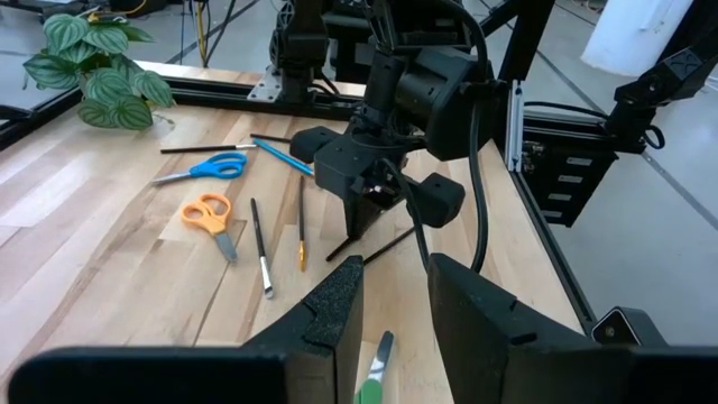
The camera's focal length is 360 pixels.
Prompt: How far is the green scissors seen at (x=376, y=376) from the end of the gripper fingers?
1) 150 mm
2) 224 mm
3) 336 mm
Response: 2) 224 mm

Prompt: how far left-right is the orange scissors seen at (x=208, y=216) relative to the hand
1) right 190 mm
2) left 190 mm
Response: 2) left 190 mm

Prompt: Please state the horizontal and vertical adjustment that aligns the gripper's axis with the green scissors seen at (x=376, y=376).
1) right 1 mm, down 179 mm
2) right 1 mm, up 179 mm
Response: 1) right 1 mm, down 179 mm

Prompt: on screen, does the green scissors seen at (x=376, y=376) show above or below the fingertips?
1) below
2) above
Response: 1) below

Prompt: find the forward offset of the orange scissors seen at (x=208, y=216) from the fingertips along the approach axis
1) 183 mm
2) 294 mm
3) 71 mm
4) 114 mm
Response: 2) 294 mm

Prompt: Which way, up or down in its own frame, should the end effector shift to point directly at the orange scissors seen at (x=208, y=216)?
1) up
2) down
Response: 2) down

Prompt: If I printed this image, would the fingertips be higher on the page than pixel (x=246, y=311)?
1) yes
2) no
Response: 1) yes

